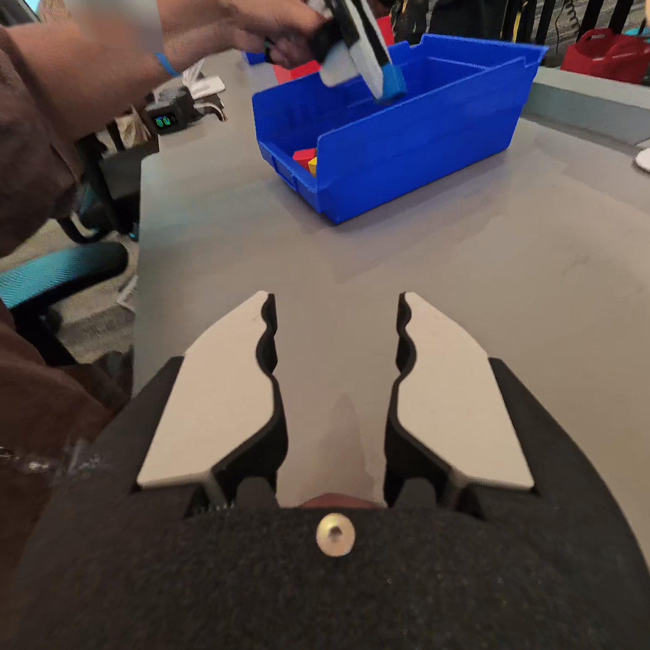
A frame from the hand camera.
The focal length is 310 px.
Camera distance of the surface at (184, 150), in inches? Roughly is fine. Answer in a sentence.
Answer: From the viewpoint of this photo, the surface at (184, 150) is 25 in away.
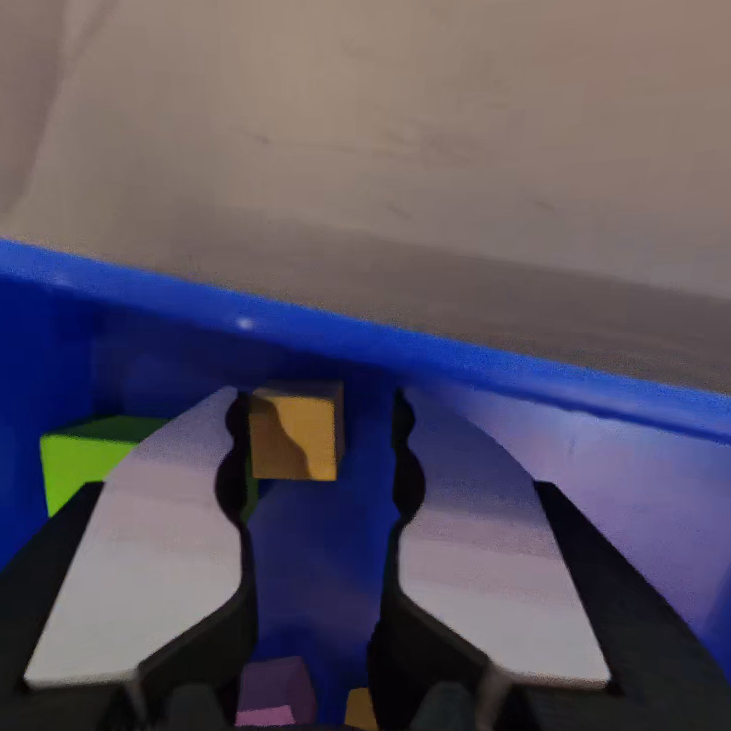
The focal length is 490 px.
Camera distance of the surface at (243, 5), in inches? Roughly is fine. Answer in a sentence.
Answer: From the viewpoint of this photo, the surface at (243, 5) is 6 in away.
